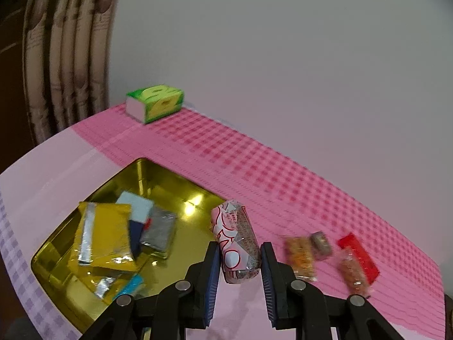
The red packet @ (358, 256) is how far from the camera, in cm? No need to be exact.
32 centimeters.
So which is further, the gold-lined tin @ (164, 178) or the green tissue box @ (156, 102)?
The green tissue box.
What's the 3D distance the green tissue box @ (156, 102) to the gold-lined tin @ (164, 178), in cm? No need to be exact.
25 centimeters.
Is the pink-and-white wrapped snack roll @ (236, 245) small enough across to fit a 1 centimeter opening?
No.
